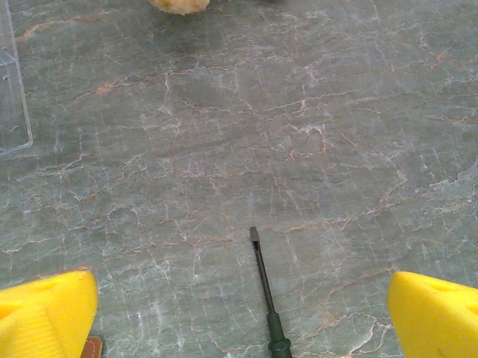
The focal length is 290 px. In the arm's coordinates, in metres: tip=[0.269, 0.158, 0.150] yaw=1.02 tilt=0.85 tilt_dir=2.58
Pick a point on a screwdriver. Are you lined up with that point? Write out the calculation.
Screwdriver: pixel (266, 294)
Spot straight below the gripper: (239, 293)
Offset right in the picture ≈ 0.019 m
Offset up in the picture ≈ -0.001 m
Picture right, in the arm's axes = (cos(yaw), sin(yaw)) = (cos(1.02), sin(1.02)) = (0.523, 0.852)
Picture up, in the arm's axes = (-sin(yaw), cos(yaw)) = (-0.852, 0.523)
Move = offset right × picture right + offset up × picture up = 0.019 × (0.523, 0.852) + (-0.001) × (-0.852, 0.523) = (0.011, 0.016) m
Goal = tip + move = (0.269, 0.158) + (0.011, 0.016) = (0.280, 0.174) m
Length of the move = √(0.011² + 0.016²) = 0.019 m
Lined up (within 0.02 m)? 0.019 < 0.02, so yes
